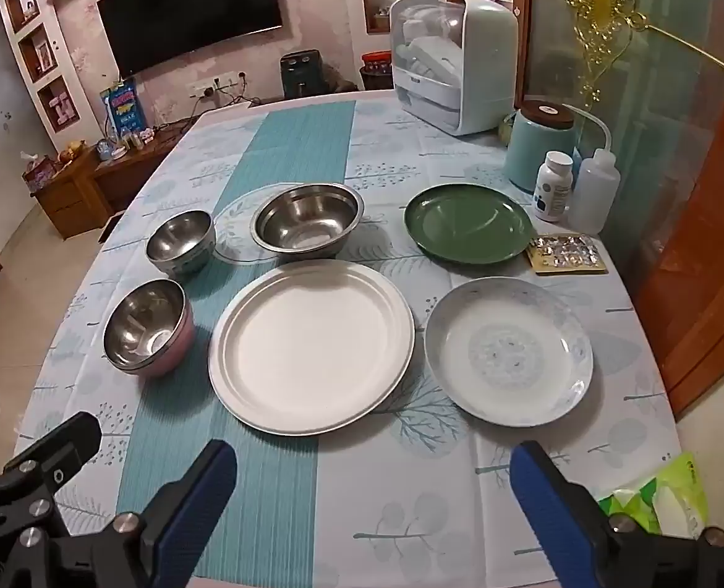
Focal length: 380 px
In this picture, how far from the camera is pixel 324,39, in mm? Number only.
1797

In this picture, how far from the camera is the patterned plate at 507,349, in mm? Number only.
381

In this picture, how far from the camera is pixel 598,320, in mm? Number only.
393

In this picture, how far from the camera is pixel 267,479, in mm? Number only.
319

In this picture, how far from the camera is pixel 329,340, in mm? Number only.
416

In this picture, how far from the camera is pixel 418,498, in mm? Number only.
294

